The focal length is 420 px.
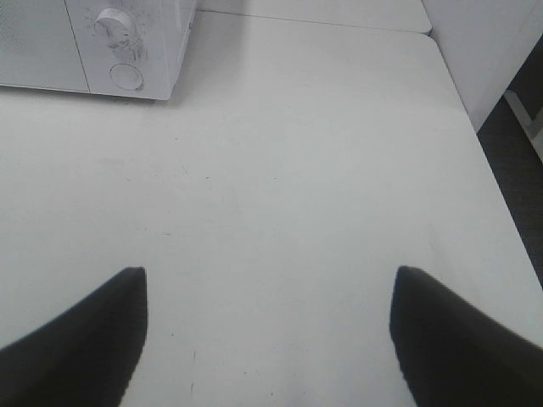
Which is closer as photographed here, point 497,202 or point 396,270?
point 396,270

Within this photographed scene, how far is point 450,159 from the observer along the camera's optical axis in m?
0.518

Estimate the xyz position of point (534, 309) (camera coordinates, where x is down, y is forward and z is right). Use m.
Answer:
(0.114, 0.398, 0.244)

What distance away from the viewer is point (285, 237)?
1.374 feet

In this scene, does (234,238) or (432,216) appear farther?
(432,216)

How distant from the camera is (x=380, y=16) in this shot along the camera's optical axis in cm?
72.2

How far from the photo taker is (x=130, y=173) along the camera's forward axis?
453mm

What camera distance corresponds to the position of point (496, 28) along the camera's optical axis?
53.6 centimetres

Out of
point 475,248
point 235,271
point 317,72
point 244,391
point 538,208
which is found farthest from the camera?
point 538,208

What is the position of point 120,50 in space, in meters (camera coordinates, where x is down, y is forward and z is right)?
(-0.146, 0.455, -0.160)

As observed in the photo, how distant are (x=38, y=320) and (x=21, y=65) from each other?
28.7cm

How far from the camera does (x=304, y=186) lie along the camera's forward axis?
465mm

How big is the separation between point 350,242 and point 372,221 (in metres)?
0.037

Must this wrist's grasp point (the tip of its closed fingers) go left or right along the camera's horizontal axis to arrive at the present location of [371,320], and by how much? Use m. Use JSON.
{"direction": "right", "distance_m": 0.087}

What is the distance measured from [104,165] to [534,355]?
0.445 m

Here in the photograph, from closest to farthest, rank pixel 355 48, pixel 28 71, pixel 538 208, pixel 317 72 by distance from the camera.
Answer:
1. pixel 28 71
2. pixel 317 72
3. pixel 355 48
4. pixel 538 208

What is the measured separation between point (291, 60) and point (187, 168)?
252 millimetres

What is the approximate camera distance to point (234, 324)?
0.360 meters

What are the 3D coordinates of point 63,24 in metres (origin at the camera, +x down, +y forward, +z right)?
(-0.165, 0.434, -0.211)

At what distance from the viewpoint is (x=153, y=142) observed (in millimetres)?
484

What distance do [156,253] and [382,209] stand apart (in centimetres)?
23.7

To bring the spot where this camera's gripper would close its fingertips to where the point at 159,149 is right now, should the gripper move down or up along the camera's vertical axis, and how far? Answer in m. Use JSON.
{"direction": "up", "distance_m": 0.073}

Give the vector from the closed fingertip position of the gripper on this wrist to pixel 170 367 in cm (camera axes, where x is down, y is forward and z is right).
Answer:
(11.0, 21.4, -8.0)

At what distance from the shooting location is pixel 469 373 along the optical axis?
0.082 metres

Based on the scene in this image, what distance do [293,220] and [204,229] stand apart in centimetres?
9.1

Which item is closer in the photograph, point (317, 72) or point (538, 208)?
point (317, 72)

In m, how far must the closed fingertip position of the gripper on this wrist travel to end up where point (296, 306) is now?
0.266
